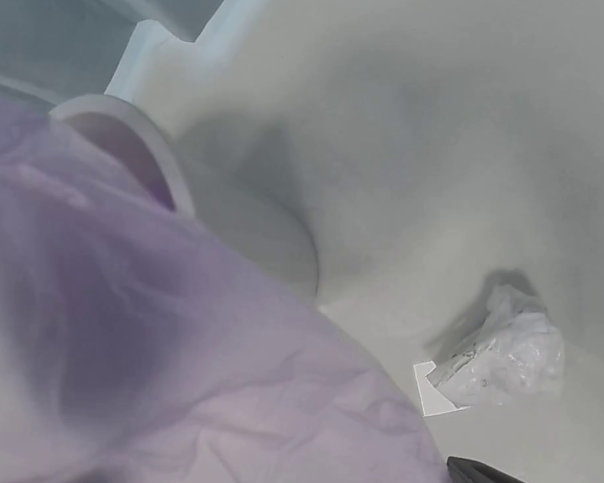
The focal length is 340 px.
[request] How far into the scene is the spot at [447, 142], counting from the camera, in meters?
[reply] 0.334 meters.
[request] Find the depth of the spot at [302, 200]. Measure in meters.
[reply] 0.384 meters.
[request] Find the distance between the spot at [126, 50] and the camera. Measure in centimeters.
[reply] 46.1 centimeters.
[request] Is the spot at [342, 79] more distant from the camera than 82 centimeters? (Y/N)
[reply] N.
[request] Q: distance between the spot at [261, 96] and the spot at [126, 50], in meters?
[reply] 0.251 meters.
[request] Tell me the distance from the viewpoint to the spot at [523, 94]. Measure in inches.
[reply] 12.2 inches.
